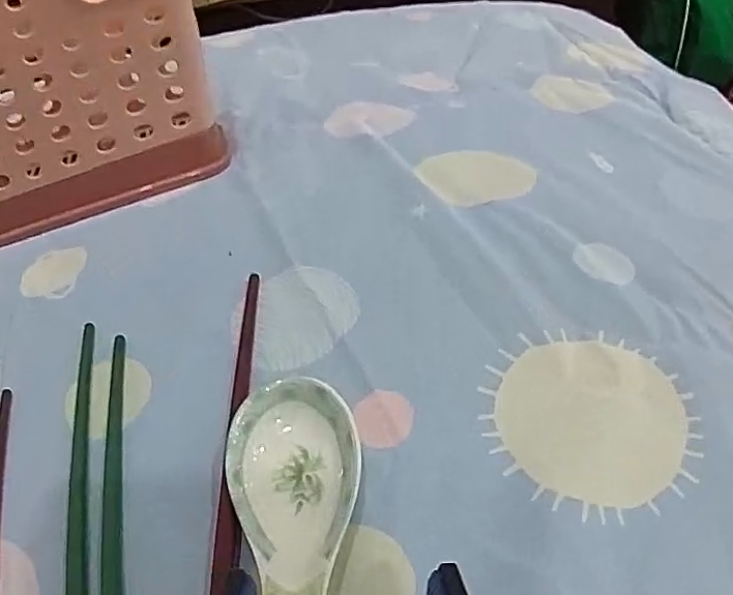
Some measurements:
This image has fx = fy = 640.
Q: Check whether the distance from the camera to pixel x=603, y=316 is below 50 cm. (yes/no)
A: Yes.
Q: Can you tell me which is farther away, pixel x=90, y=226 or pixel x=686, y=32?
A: Pixel x=686, y=32.
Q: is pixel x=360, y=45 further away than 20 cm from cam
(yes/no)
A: Yes.
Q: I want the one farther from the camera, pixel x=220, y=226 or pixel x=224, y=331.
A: Pixel x=220, y=226.
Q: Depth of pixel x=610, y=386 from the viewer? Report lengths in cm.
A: 18.8 cm.
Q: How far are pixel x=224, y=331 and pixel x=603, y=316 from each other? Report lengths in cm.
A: 13.1 cm.
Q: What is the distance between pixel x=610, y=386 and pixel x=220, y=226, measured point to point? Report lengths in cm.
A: 17.2 cm.
